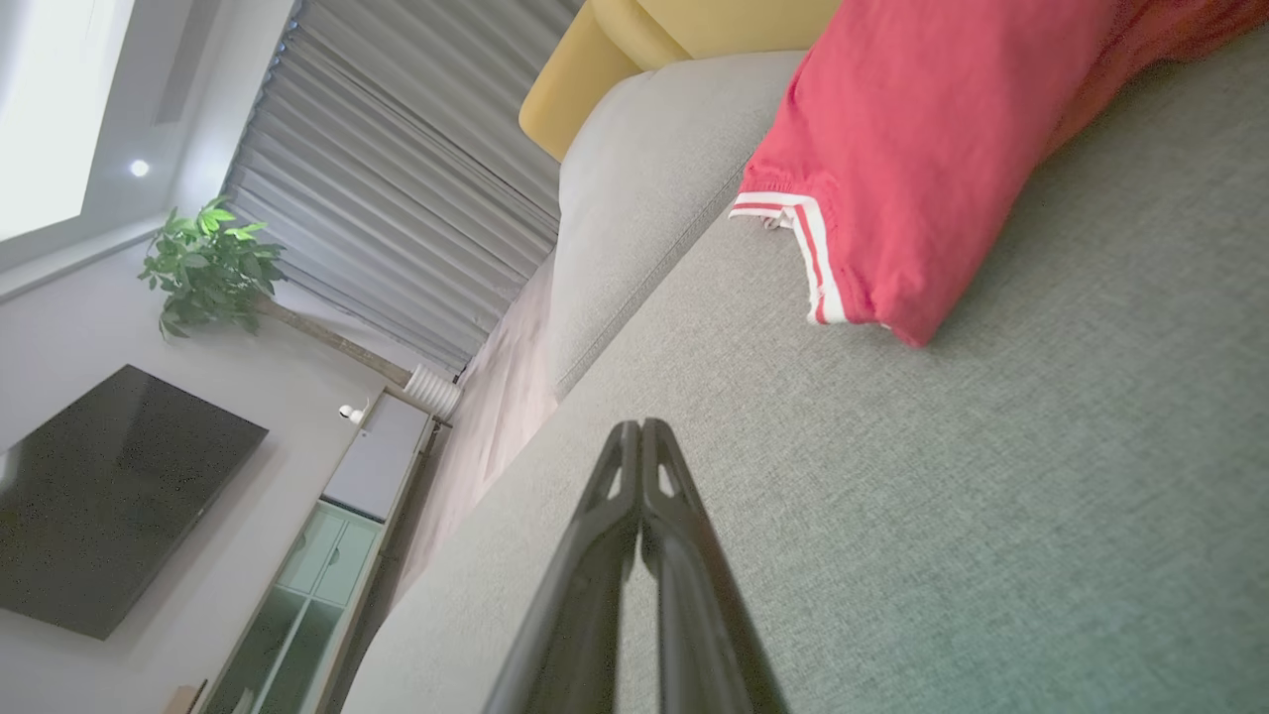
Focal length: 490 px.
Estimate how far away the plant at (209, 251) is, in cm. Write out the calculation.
True span ~ 67.4 cm
Edges: (207, 204), (213, 320)
Span in the image = sqrt((213 - 207)**2 + (320 - 204)**2) = 116 px
Distance from the camera = focal length * true span / span in the image = 490 * 67.4 / 116 = 284.7 cm
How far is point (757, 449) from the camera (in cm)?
20.6
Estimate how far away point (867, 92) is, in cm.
18.4
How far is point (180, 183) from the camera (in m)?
3.189
